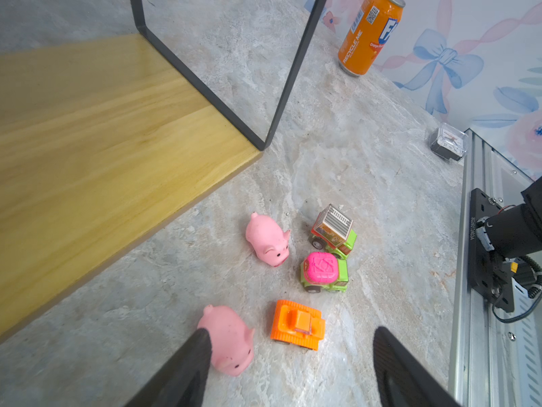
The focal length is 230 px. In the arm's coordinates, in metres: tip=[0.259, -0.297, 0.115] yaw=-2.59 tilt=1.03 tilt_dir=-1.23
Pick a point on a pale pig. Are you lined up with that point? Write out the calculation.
Pale pig: pixel (229, 340)
Spot straight below the gripper: (251, 345)
Gap right in the picture: about -0.016 m
Gap up in the picture: about 0.003 m
Picture right, in the arm's axes = (cos(yaw), sin(yaw)) = (cos(-2.59), sin(-2.59)) = (-0.852, -0.524)
Picture up, in the arm's axes = (-sin(yaw), cos(yaw)) = (0.524, -0.852)
Move = gap right * picture right + gap up * picture up = -0.016 * (-0.852, -0.524) + 0.003 * (0.524, -0.852) = (0.015, 0.006) m
Goal = tip + move = (0.259, -0.297) + (0.015, 0.006) = (0.274, -0.291) m
Distance to move = sqrt(0.015^2 + 0.006^2) = 0.016 m
Lined up (within 0.02 m)? 0.016 < 0.02, so yes
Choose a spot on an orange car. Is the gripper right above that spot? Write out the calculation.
Orange car: pixel (297, 324)
Spot straight below the gripper: (251, 345)
Gap right in the picture: about 0.033 m
Gap up in the picture: about 0.013 m
Picture right, in the arm's axes = (cos(yaw), sin(yaw)) = (cos(-2.59), sin(-2.59)) = (-0.852, -0.524)
Picture up, in the arm's axes = (-sin(yaw), cos(yaw)) = (0.524, -0.852)
Move = gap right * picture right + gap up * picture up = 0.033 * (-0.852, -0.524) + 0.013 * (0.524, -0.852) = (-0.021, -0.028) m
Goal = tip + move = (0.259, -0.297) + (-0.021, -0.028) = (0.238, -0.325) m
Distance to move = sqrt((-0.021)^2 + (-0.028)^2) = 0.035 m
Lined up (within 0.02 m)? 0.035 >= 0.02, so no
